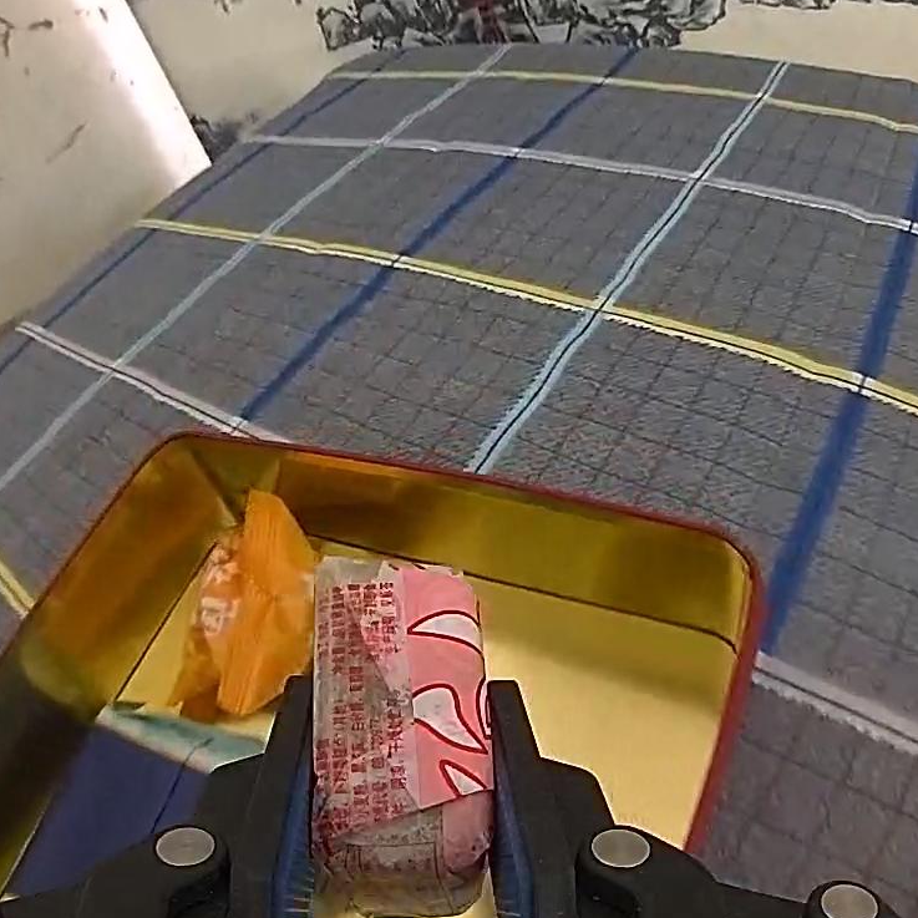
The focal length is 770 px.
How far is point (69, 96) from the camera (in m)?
0.858
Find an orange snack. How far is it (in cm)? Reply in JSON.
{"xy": [252, 622], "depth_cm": 19.3}
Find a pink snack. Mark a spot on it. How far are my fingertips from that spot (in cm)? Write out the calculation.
Where the fingertips would meet: at (403, 713), depth ≈ 12.9 cm
Pink snack: at (404, 723), depth ≈ 10.2 cm
Ahead = object depth - fingertip depth = 10.2 - 12.9 = -2.7 cm
Right of the fingertips ≈ 0.0 cm
Down from the fingertips ≈ -0.6 cm
Total distance = √(ahead² + right² + down²) = √((-2.7)² + 0.0² + (-0.6)²) = 2.8 cm
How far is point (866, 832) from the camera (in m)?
0.142
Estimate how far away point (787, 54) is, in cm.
47.1
